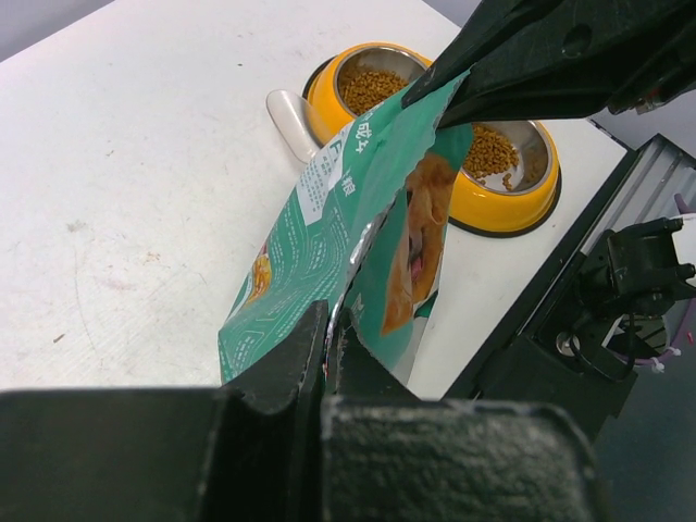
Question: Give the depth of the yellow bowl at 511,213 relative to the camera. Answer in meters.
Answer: 0.535 m.

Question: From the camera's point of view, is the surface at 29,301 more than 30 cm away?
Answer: Yes.

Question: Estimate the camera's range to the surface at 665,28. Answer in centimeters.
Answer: 12.4 cm.

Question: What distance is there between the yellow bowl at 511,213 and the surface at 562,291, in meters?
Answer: 0.116 m.

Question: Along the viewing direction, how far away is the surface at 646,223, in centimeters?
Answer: 41.7 cm.

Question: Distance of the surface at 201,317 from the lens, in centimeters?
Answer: 47.2 cm.

